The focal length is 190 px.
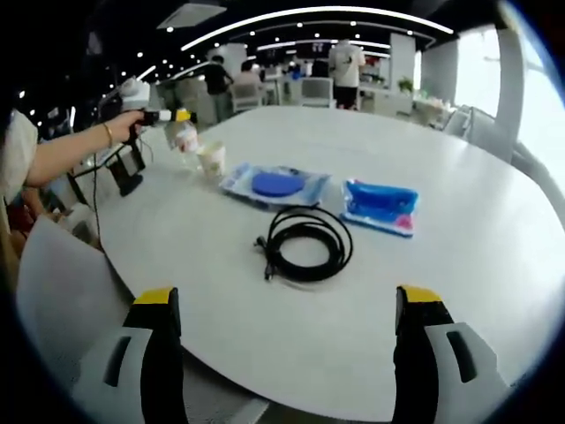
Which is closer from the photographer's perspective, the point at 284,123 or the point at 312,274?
the point at 312,274

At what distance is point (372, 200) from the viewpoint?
0.951ft

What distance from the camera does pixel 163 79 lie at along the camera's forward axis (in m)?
3.28

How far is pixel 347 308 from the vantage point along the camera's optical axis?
18.5 centimetres

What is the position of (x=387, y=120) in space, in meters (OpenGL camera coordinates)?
(0.532, 0.460, -0.795)

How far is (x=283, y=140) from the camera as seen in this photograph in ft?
1.88

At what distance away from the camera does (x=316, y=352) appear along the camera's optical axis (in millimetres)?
150

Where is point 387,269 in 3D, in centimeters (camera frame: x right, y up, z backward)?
(13.7, -8.3, -21.6)

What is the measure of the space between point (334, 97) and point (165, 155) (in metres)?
2.41

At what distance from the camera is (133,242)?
0.28 meters

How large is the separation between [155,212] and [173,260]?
0.17m

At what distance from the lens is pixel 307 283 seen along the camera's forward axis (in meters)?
0.22

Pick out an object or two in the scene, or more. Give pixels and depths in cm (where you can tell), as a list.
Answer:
- blue disc (275,184): 36.3 cm
- coiled black cable (305,244)
- blue-and-pink pack (380,201): 28.5 cm
- white table (494,265)

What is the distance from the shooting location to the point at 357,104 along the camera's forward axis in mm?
2307

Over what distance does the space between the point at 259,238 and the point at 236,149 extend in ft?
1.28

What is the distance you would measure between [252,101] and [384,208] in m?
3.08

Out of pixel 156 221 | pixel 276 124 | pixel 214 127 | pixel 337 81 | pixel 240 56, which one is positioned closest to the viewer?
pixel 156 221

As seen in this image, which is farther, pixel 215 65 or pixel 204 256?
pixel 215 65
